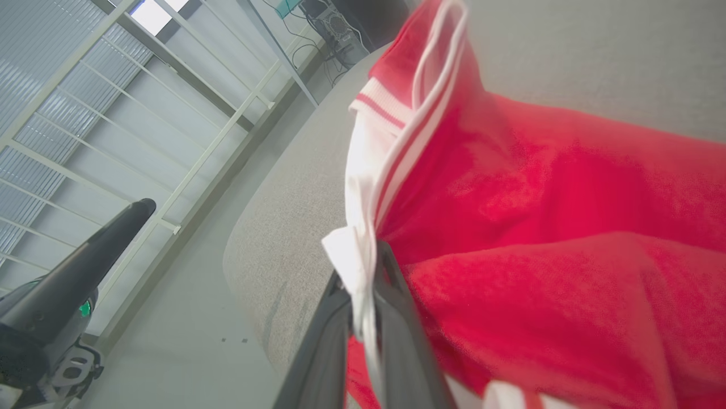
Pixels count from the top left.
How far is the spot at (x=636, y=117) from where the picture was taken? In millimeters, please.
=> 138 mm
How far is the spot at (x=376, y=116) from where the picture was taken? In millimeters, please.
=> 120 mm
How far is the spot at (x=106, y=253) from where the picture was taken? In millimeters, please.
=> 144 mm
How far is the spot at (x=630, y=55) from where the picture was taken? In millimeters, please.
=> 161 mm
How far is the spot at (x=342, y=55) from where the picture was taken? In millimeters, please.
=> 1265 mm
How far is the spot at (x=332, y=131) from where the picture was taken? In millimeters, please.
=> 404 mm
